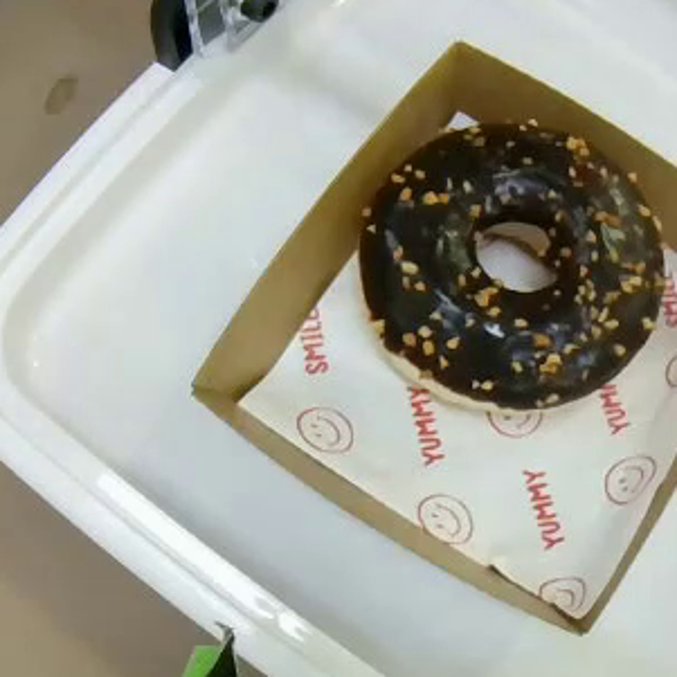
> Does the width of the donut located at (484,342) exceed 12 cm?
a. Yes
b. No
b
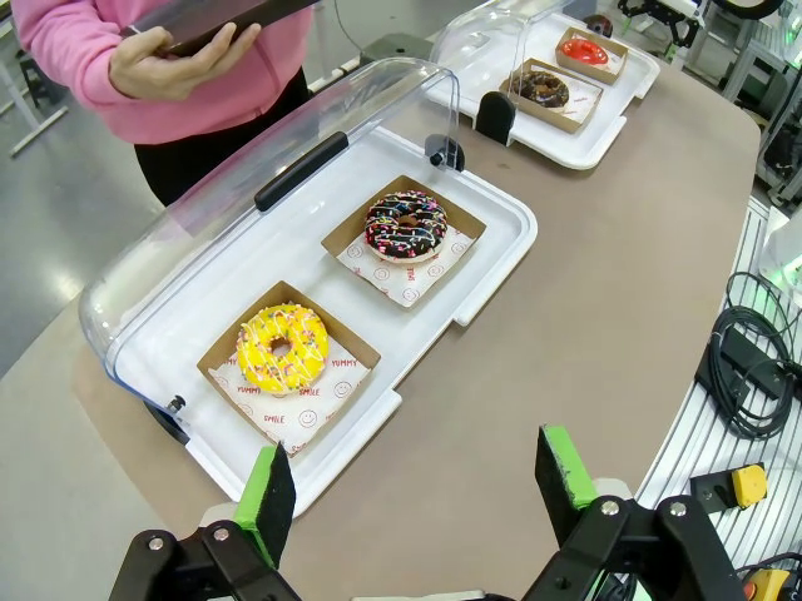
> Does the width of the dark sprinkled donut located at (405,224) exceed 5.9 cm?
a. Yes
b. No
a
